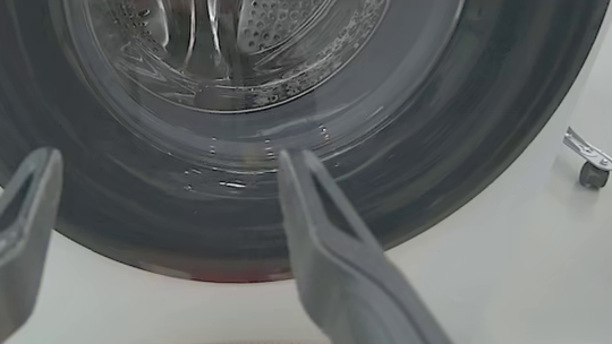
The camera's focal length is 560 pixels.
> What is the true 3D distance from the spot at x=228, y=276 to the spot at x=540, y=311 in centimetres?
60.6
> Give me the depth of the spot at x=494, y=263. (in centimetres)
64.4
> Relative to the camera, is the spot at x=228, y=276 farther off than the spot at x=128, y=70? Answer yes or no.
yes
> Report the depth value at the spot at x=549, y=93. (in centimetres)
48.9
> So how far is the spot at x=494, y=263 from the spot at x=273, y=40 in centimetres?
34.8
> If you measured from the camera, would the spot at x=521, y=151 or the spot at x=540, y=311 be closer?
spot at x=521, y=151
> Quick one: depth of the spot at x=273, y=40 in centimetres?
46.8
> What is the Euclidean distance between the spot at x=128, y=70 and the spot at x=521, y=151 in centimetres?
33.2
